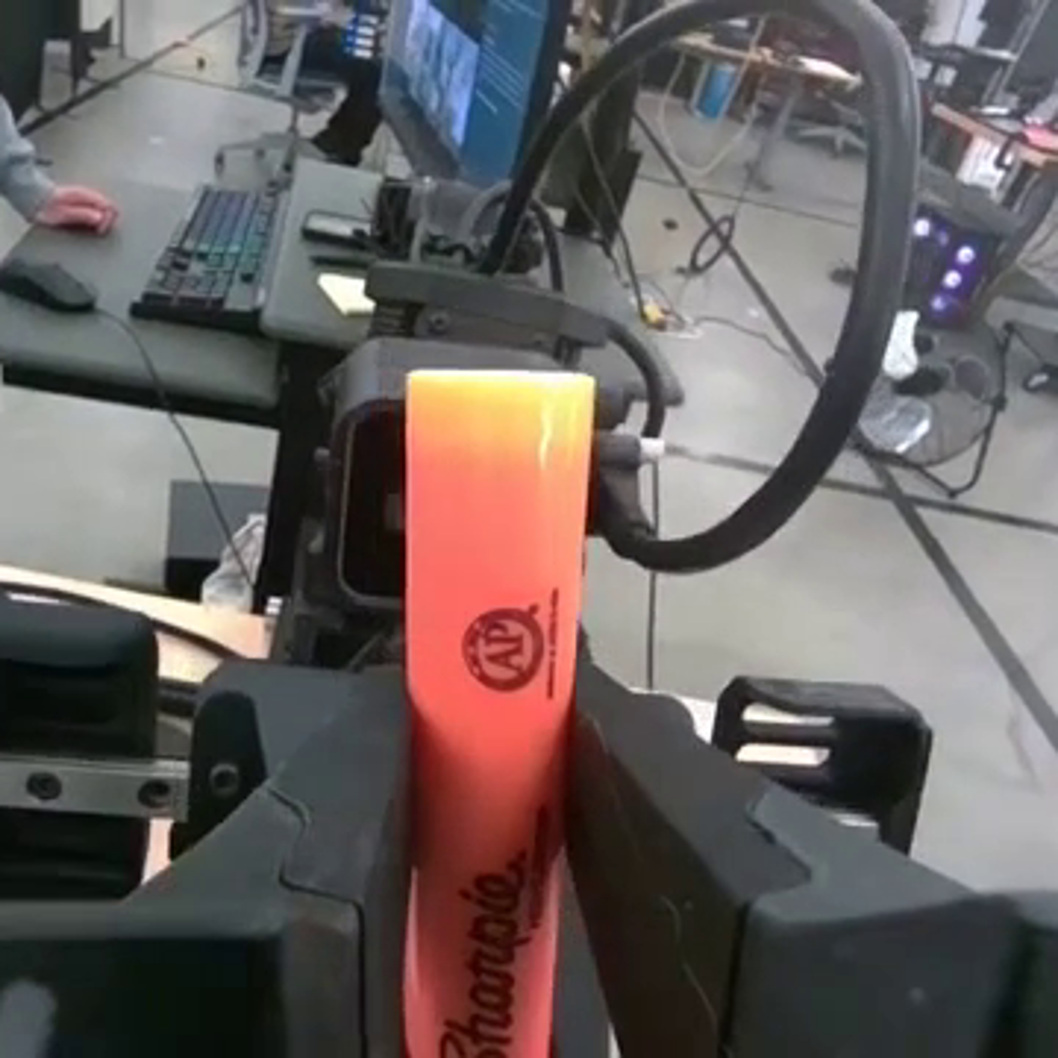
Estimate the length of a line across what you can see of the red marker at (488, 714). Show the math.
Physical size: about 1.5 cm
Opposite edges: (415, 714), (568, 714)
Size in pixels = 568 - 415 = 153 px
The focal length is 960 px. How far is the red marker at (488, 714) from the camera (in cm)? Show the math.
Depth = focal length * physical size / size in pixels = 960 * 1.5 / 153 = 9.4 cm
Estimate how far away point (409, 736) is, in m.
0.093
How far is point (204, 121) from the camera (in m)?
4.306
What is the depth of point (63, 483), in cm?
229.2
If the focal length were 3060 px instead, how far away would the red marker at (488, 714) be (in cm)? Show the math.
Depth = focal length * physical size / size in pixels = 3060 * 1.5 / 153 = 30.0 cm
